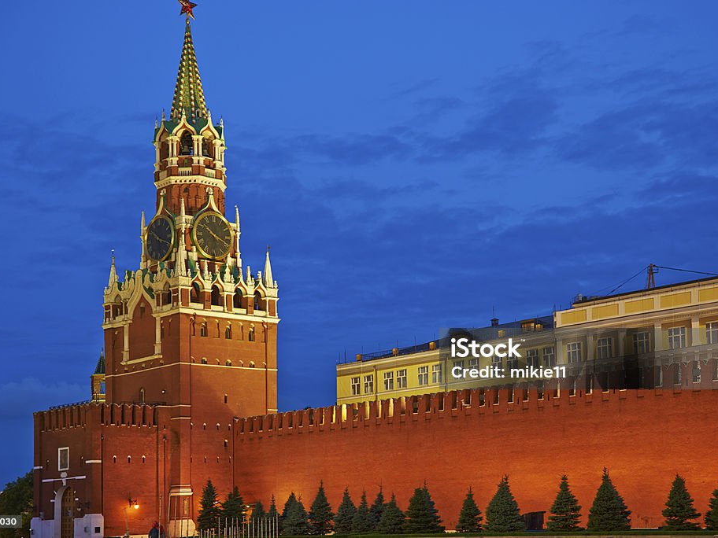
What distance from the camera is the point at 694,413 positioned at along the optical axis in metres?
56.1

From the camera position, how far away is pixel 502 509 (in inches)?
2313

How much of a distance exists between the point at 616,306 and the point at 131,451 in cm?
3105

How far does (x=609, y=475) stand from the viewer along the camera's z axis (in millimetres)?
59142

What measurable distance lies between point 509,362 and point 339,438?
1259 cm

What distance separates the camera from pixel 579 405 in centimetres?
6152

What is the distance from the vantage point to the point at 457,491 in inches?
2635

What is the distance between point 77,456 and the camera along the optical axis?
260 ft

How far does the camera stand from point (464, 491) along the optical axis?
66368 millimetres

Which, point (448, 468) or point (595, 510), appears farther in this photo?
point (448, 468)

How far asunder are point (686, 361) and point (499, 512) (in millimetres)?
12928

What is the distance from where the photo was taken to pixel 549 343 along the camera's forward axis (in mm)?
79798

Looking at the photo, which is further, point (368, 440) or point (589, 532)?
point (368, 440)

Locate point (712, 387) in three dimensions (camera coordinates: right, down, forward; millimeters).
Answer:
(16213, 5429, 58730)

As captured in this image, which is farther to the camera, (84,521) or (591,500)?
(84,521)

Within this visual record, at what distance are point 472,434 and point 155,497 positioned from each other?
76.6 feet

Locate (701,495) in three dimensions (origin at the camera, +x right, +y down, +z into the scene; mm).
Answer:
(14705, 9730, 55107)

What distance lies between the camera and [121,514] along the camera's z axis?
7821cm

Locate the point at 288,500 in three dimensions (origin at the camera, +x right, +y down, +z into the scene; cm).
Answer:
(-401, 1320, 7300)

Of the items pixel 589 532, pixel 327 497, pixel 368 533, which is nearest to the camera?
pixel 589 532

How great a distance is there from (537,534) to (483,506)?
9.95 m

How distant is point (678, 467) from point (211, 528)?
30.6 metres

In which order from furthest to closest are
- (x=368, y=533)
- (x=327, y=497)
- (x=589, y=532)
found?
(x=327, y=497) > (x=368, y=533) > (x=589, y=532)
